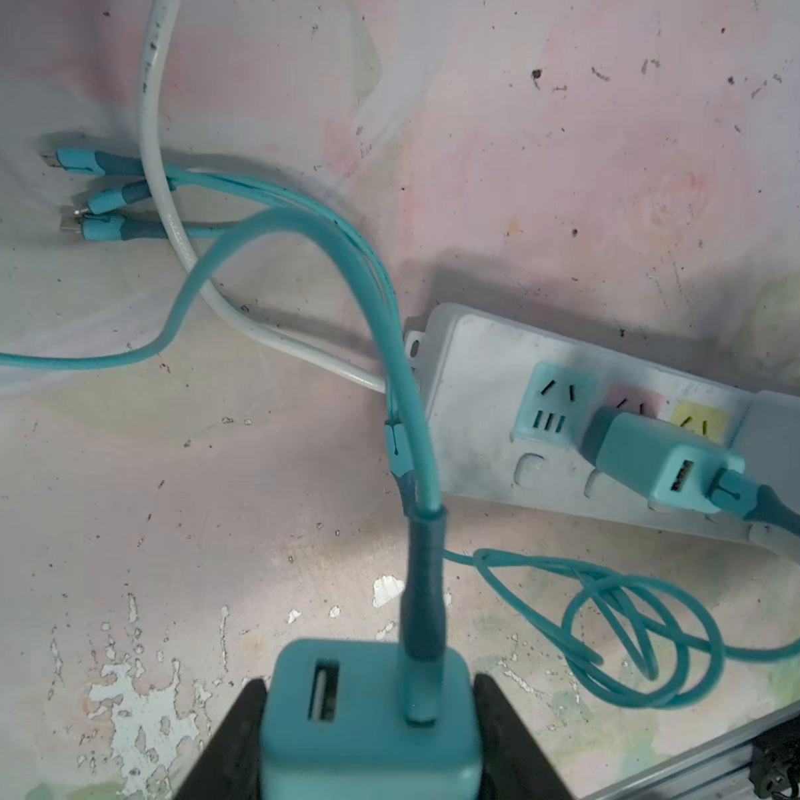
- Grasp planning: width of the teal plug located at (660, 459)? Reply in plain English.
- I'd say 0.029 m.
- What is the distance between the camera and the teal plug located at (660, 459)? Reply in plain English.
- Approximately 0.173 m.
